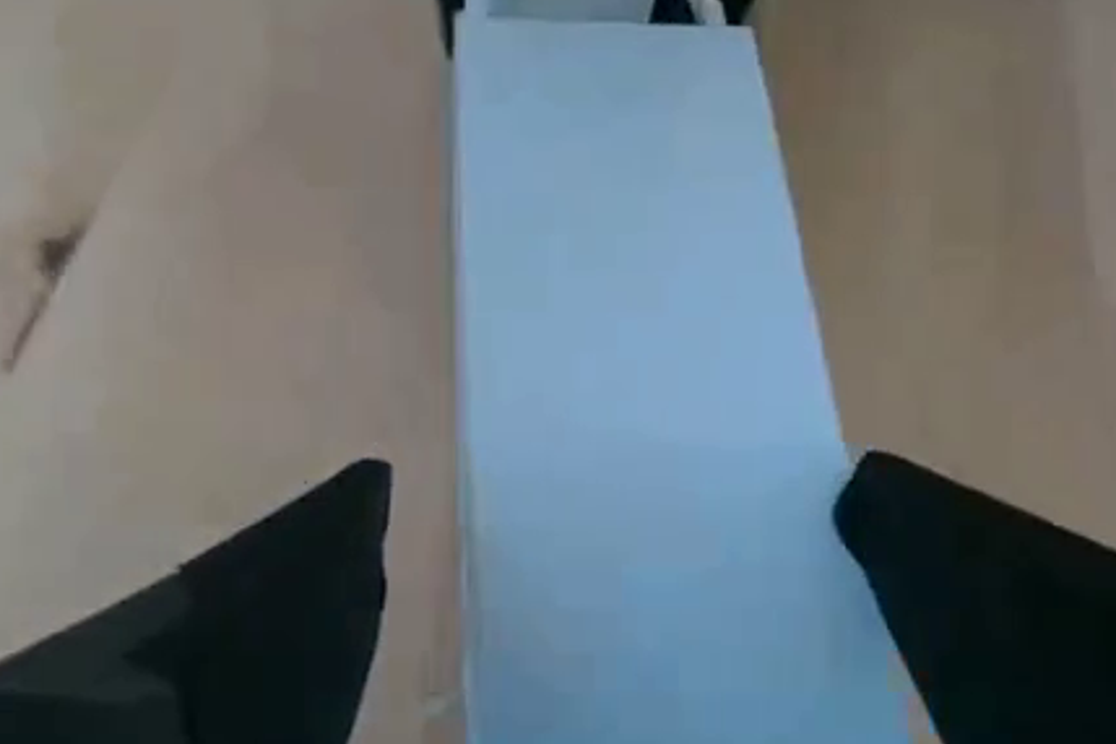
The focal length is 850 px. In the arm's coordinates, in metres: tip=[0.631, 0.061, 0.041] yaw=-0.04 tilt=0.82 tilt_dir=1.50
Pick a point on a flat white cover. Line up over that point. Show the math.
Flat white cover: at (630, 396)
Where the gripper would land: (628, 516)
Offset right in the image ≈ 0.000 m
Offset up in the image ≈ 0.014 m
Image right, in the arm's axes = (cos(yaw), sin(yaw)) = (cos(-0.04), sin(-0.04)) = (0.999, -0.040)
Image up, in the arm's axes = (-sin(yaw), cos(yaw)) = (0.040, 0.999)
Move = offset right * image right + offset up * image up = 0.000 * (0.999, -0.040) + 0.014 * (0.040, 0.999) = (0.001, 0.014) m
Target = tip + move = (0.631, 0.061) + (0.001, 0.014) = (0.632, 0.075) m
Length of the move = sqrt(0.001^2 + 0.014^2) = 0.014 m
Lined up before moving (within 0.02 m)? 0.014 < 0.02, so yes
